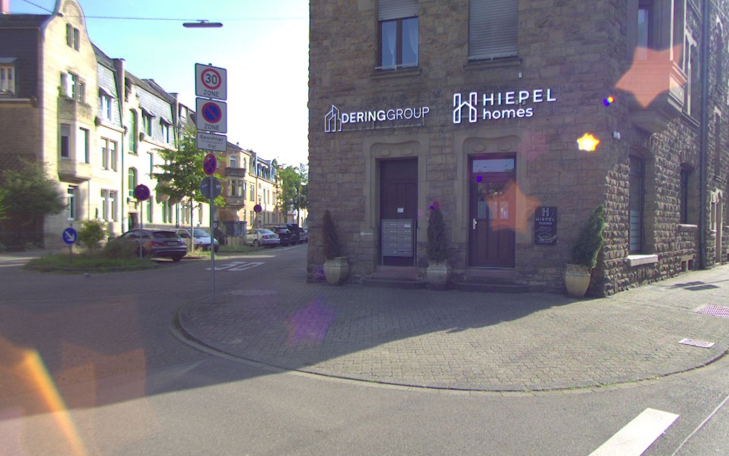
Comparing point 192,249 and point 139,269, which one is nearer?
point 139,269

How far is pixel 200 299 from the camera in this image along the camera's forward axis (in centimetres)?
948

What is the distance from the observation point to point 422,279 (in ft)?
35.8

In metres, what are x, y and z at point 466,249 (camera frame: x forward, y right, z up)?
(10.71, 2.39, -0.48)

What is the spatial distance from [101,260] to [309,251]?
923cm

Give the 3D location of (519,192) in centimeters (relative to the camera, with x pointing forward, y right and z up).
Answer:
(1028, 346, 76)

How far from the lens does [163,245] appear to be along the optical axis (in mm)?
19870

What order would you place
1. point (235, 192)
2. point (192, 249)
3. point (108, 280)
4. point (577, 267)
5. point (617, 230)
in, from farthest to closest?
1. point (235, 192)
2. point (192, 249)
3. point (108, 280)
4. point (617, 230)
5. point (577, 267)

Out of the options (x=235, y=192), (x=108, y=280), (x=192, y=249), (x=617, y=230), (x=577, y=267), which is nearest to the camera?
(x=577, y=267)

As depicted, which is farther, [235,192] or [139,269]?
[235,192]

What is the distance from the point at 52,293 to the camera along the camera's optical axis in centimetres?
1074

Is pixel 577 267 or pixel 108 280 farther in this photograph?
pixel 108 280

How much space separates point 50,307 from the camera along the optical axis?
8896 mm

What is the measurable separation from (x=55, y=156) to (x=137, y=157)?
9.59 metres

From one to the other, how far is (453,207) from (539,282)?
8.08ft

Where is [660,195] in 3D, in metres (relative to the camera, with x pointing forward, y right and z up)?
(12.42, 8.06, 0.84)

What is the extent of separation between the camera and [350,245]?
11.6 m

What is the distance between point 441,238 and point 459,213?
2.66ft

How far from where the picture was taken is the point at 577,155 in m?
9.80

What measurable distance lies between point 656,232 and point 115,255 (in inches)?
716

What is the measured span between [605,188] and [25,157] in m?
31.2

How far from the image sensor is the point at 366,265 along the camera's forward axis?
11.5 meters

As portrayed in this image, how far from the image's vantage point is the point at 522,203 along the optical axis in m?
10.2
